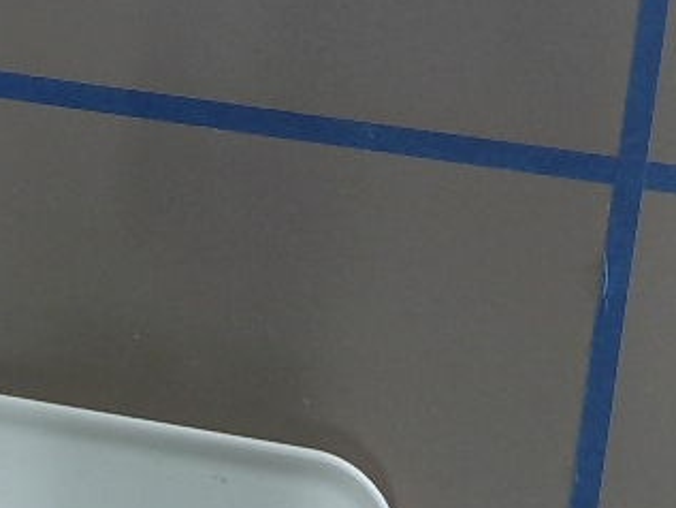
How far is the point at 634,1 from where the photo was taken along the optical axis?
0.364 m

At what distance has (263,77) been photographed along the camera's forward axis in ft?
1.185

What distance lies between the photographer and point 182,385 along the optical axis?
356 millimetres

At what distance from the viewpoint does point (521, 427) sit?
0.357 meters

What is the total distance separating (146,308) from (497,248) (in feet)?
0.424

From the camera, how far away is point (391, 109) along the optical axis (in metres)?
0.361

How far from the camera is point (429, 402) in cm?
35.7

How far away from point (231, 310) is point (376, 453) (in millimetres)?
73

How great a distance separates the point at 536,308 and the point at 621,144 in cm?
6.6

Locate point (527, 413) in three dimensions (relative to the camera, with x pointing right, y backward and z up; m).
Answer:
(0.067, -0.357, -0.056)

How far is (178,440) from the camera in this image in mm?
351

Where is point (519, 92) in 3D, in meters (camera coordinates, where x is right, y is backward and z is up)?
(0.065, -0.362, 0.058)

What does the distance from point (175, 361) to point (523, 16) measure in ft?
0.585

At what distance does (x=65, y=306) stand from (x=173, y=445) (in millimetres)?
65

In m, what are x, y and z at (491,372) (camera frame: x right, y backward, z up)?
(0.054, -0.358, -0.042)

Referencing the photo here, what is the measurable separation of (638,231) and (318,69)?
0.128 meters

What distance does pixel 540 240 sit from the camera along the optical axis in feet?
1.181

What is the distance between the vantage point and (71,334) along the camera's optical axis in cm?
35.6
